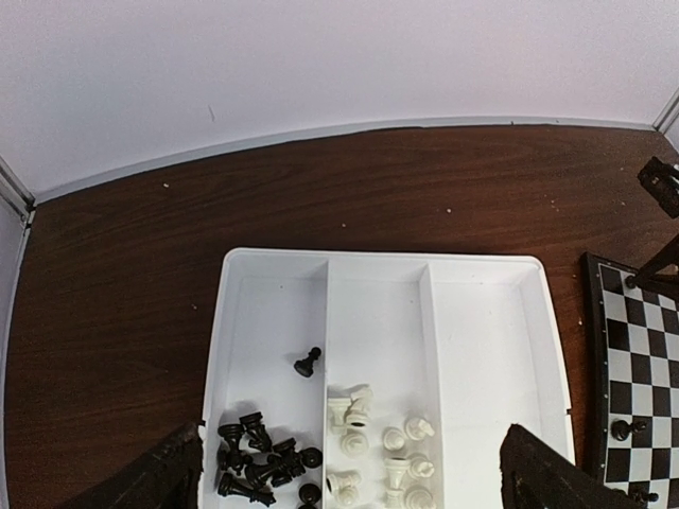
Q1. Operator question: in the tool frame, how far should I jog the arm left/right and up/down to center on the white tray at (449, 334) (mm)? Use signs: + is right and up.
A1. 81, -86

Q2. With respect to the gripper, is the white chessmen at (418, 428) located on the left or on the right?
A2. right

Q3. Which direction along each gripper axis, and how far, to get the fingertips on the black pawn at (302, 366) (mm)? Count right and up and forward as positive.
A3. -37, -89, 141

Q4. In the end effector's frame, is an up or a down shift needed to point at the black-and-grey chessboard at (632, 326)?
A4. down

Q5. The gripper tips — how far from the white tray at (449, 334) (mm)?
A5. 213

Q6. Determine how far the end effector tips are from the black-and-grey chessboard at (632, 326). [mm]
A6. 347

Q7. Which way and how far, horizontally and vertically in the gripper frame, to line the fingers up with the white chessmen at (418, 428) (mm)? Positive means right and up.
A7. 46, -113

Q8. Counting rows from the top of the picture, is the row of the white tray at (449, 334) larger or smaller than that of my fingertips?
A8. smaller

